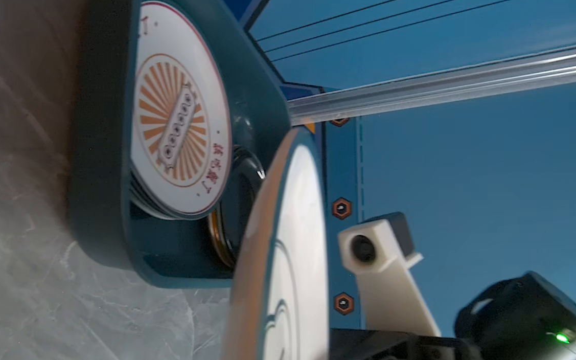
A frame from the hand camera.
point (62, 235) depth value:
221 millimeters
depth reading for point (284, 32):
578 millimeters
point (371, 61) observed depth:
689 millimeters
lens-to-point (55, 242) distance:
215 millimeters
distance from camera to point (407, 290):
250 millimeters
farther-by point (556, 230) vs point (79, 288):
461 millimeters
